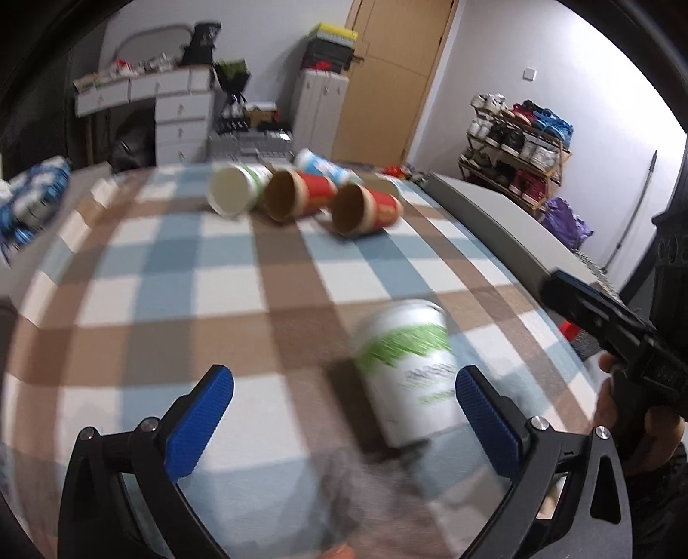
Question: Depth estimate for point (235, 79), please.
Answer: 110.7 centimetres from the camera.

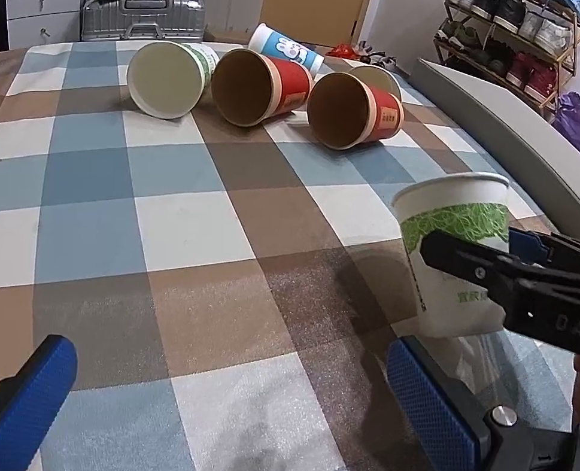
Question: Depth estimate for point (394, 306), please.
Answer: 21.7 centimetres from the camera.

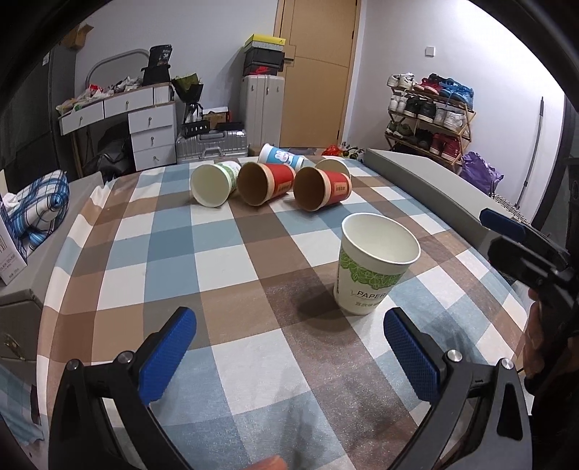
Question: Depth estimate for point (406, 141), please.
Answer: 130.5 centimetres from the camera.

